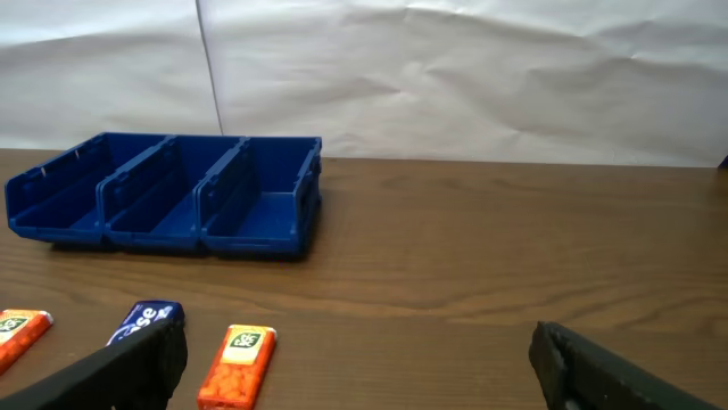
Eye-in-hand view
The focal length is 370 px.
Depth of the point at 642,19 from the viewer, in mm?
About 487 millimetres
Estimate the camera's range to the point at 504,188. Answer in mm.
About 532 millimetres
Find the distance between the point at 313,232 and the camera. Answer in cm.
About 43.3 centimetres
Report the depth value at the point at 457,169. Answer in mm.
About 588 millimetres
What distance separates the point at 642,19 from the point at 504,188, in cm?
About 27.9 centimetres
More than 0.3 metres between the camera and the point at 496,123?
Yes
